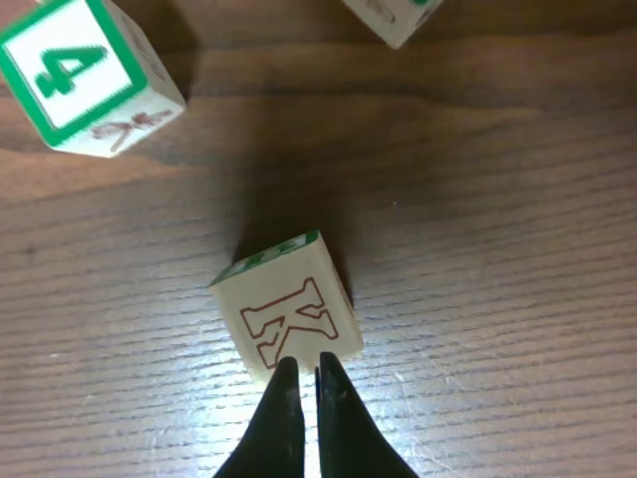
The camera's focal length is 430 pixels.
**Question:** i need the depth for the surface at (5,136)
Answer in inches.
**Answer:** Around 5.1 in.

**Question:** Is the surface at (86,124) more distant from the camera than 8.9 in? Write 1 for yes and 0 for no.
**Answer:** 0

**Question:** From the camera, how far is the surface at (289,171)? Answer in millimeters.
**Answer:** Close to 132 mm.

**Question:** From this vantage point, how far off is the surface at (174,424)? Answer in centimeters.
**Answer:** Roughly 14.0 cm.

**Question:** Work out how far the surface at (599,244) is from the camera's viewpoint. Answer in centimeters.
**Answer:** About 13.5 cm.

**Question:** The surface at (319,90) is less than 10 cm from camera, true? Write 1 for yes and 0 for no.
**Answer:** 0

